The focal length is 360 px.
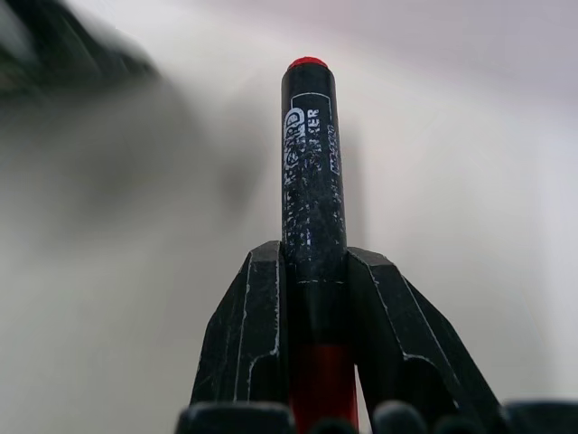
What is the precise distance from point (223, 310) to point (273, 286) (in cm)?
1.1

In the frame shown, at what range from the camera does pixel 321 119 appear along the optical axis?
110 mm

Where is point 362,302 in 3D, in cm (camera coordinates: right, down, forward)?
(1.6, 1.8, 7.5)

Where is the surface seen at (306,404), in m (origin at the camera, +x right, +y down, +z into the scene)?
(0.004, 0.039, 0.074)

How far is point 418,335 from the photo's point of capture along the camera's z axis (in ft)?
0.20

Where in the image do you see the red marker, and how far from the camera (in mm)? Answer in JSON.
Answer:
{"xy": [311, 180], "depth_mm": 99}

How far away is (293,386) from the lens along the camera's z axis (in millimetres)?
76

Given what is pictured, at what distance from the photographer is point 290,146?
0.354 ft

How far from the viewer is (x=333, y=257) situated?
88 millimetres

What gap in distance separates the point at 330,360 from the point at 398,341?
2.1cm

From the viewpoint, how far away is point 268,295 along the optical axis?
6.8 centimetres

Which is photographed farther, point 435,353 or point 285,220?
point 285,220

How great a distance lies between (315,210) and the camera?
0.310 ft

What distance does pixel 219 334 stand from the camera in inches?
2.51

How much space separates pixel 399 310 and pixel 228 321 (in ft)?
0.10

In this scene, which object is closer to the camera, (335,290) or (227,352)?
(227,352)
